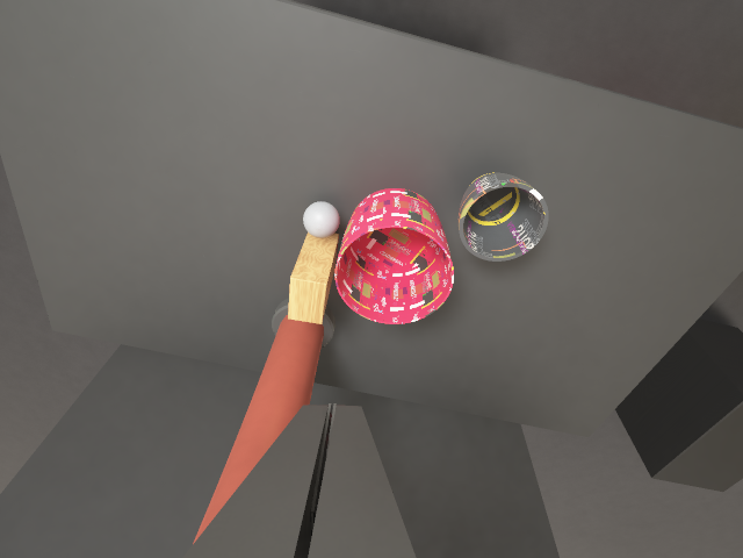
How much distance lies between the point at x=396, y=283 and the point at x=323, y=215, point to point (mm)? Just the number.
127
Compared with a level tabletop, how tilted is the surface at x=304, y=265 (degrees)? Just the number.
90
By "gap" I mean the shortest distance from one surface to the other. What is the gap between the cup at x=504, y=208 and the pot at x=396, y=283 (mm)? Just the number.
15
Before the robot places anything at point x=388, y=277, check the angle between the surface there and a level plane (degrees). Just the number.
84
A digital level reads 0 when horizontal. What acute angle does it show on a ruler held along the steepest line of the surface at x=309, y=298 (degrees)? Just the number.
0
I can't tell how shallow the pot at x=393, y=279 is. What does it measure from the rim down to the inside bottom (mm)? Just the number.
98
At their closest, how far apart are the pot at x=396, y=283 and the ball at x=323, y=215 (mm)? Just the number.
10
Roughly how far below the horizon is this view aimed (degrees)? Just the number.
55
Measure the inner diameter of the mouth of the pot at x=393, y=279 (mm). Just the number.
119
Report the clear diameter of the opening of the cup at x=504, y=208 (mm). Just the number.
80
